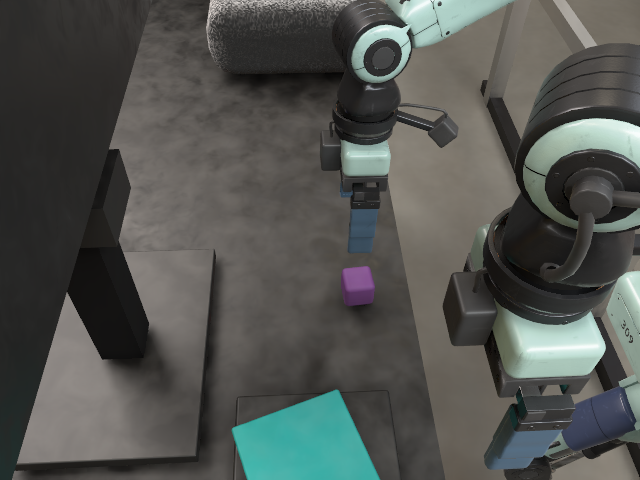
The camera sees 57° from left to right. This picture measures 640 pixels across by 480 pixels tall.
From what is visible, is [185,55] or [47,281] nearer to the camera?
[47,281]

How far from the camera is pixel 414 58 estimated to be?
2.726 m

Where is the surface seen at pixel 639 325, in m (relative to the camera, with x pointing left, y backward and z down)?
(-0.423, -0.776, 0.113)

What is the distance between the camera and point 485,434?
151.5 cm

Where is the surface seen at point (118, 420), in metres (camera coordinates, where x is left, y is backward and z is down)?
(0.228, -0.662, 0.204)

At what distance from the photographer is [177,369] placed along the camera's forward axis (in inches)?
27.78

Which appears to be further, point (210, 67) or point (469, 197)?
point (469, 197)

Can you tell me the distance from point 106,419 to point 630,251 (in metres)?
0.581

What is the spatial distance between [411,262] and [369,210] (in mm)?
1286

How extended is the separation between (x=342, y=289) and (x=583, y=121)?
0.582m

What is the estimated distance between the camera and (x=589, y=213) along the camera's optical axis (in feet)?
0.768

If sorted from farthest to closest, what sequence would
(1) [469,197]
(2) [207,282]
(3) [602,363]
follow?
(1) [469,197] → (3) [602,363] → (2) [207,282]

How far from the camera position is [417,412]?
0.691 metres

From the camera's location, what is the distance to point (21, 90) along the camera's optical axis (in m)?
0.359

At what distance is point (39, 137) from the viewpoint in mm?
382

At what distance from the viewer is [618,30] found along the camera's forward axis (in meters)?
2.920

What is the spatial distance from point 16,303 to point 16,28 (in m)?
0.166

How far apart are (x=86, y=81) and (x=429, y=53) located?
8.215 feet

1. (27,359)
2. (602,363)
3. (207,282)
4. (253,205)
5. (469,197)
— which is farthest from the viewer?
(469,197)

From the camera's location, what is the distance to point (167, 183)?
3.121 feet

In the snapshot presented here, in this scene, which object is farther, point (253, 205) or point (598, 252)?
point (253, 205)

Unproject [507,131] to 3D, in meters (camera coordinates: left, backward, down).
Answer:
(-0.731, -2.284, -0.423)

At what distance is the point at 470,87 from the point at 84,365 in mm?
2246
